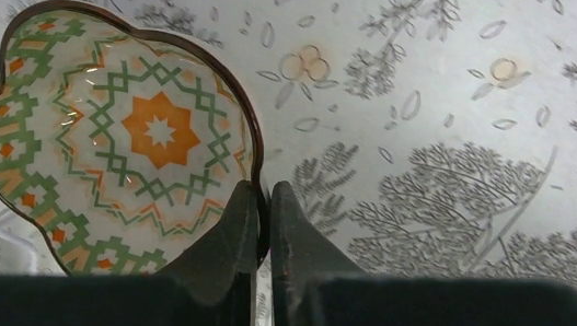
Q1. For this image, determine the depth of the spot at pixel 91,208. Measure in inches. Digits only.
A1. 6

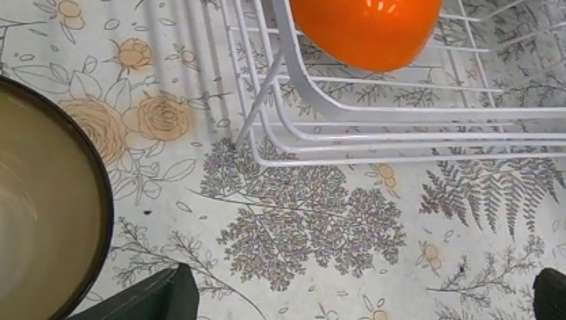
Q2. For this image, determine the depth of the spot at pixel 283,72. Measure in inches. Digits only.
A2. 15

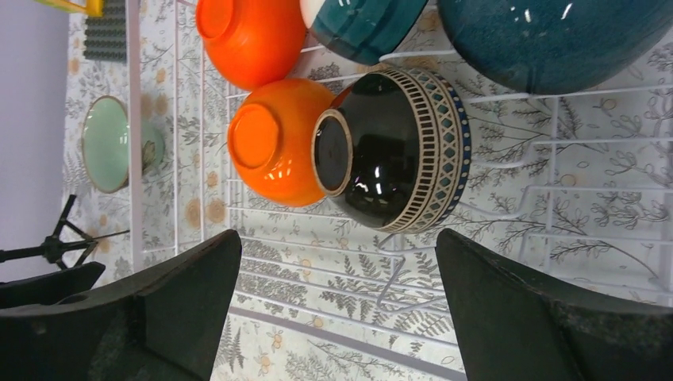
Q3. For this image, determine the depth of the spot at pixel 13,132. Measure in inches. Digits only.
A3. 23

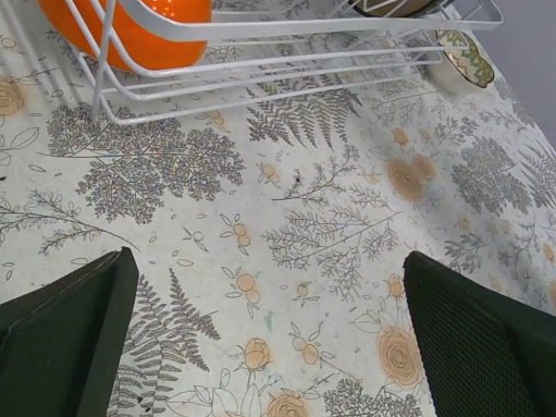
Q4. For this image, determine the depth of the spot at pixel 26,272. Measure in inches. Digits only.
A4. 9

